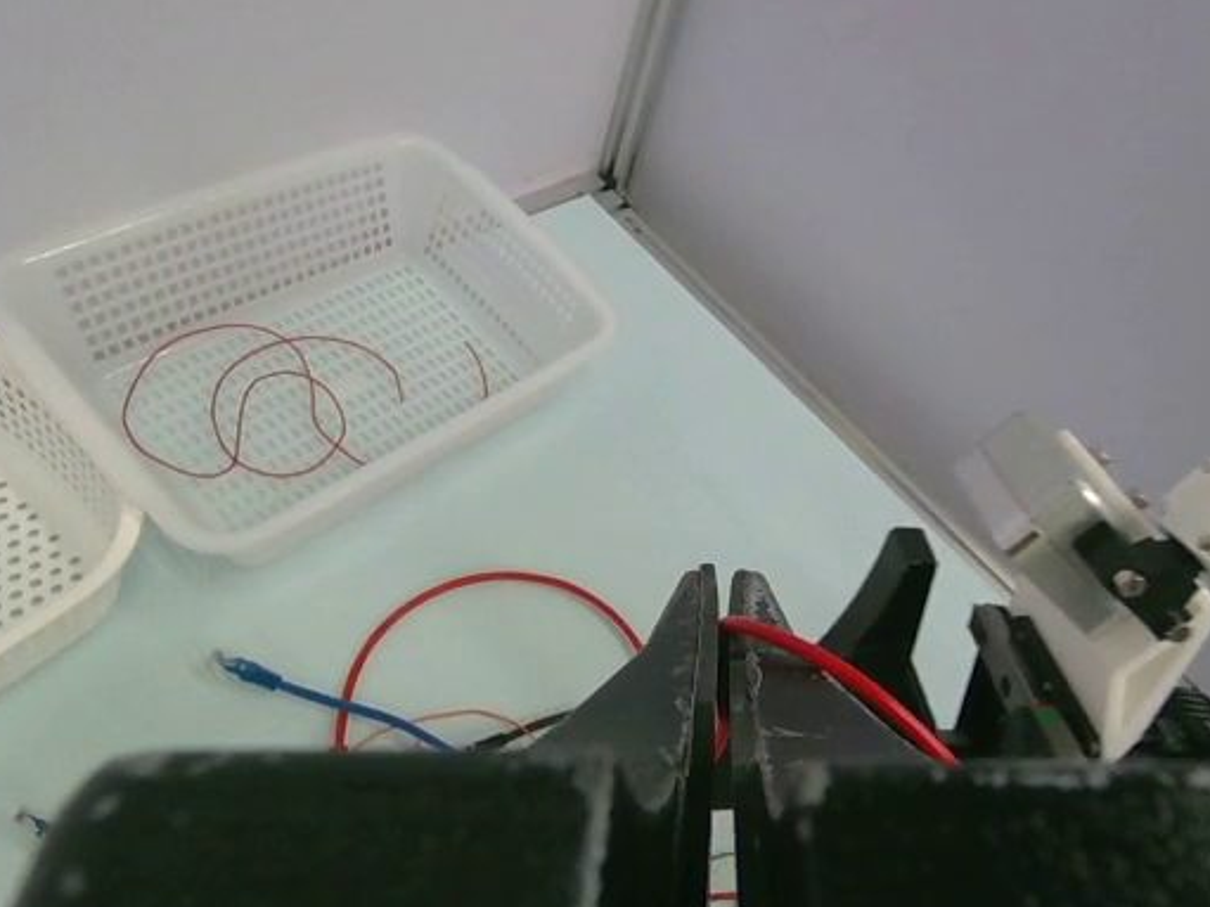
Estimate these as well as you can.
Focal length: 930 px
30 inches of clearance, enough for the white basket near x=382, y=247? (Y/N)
Y

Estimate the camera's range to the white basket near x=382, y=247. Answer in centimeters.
79.3

